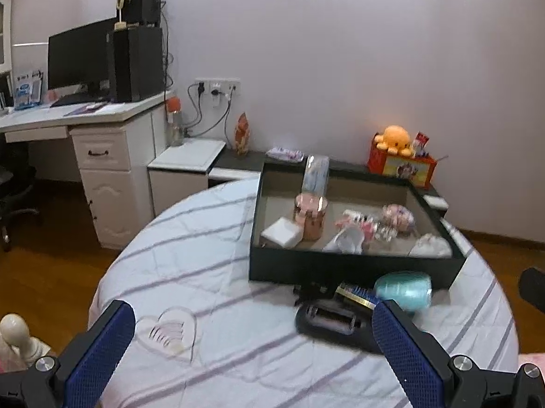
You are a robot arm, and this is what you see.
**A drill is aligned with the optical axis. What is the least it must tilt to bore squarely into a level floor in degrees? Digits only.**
59

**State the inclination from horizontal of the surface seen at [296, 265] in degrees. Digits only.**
89

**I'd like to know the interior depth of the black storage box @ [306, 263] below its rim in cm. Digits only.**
4.8

